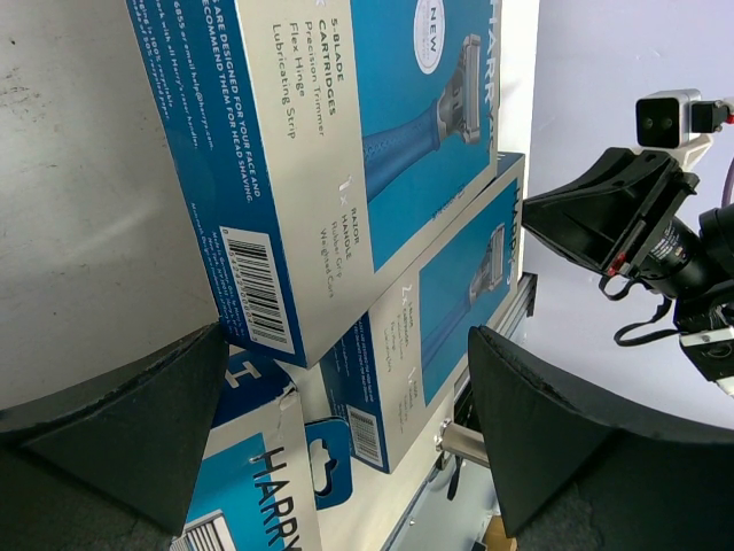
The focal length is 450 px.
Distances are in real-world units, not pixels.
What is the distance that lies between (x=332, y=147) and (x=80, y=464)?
0.090 metres

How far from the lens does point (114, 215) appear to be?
181 millimetres

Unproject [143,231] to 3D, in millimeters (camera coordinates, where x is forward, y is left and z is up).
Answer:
(193, 95, 21)

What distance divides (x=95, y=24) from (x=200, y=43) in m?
0.097

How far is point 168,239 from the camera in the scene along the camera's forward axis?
8.02 inches

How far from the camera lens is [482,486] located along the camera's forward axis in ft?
2.907

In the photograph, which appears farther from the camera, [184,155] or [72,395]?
[184,155]

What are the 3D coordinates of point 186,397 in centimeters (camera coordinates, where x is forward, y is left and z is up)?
(11.4, 4.5, -3.0)

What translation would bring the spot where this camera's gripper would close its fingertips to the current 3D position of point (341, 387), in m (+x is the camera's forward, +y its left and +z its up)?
(0.059, 0.006, -0.032)

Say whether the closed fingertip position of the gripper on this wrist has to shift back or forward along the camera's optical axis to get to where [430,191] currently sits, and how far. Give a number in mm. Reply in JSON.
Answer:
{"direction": "forward", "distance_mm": 34}

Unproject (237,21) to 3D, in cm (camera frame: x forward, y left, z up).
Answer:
(9.1, 2.6, 5.3)

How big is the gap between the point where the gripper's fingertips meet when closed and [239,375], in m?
0.041

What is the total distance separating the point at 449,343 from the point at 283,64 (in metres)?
0.186

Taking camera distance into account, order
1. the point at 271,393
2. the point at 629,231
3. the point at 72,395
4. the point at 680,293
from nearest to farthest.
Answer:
the point at 72,395 → the point at 271,393 → the point at 629,231 → the point at 680,293

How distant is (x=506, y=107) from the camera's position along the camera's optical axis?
0.534 meters

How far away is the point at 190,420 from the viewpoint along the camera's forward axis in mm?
117

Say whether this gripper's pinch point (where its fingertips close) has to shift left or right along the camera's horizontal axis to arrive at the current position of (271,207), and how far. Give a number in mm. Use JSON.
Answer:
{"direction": "left", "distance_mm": 18}

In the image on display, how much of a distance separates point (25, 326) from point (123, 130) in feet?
0.271

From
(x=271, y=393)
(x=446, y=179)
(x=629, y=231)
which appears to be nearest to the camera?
(x=271, y=393)

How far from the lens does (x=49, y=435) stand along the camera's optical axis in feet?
0.213

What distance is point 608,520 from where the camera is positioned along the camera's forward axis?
66 mm

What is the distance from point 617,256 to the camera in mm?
349

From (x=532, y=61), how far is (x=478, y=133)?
46.1 centimetres

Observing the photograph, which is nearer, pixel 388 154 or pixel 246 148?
pixel 246 148

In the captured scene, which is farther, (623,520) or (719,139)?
(719,139)

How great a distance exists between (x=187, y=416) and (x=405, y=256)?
0.097m

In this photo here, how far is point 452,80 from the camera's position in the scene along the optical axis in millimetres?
182
